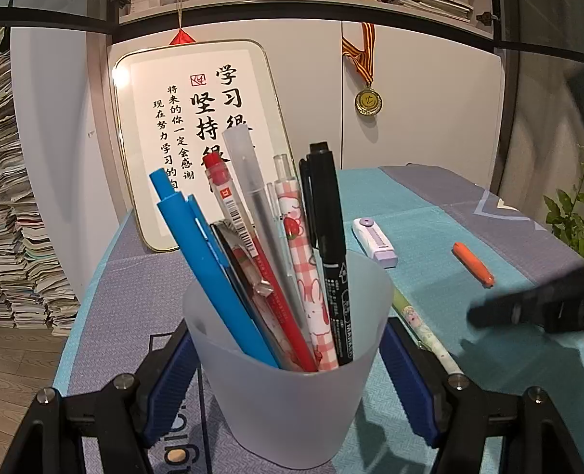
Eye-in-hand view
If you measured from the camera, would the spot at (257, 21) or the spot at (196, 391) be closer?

The spot at (196, 391) is nearer the lens.

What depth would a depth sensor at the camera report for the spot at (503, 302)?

About 12.6 cm from the camera.

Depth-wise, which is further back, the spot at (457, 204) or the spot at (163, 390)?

It's the spot at (457, 204).

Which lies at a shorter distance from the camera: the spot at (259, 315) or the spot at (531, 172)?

The closer one is the spot at (259, 315).

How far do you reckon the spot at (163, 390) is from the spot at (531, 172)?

Roughly 105.6 cm.

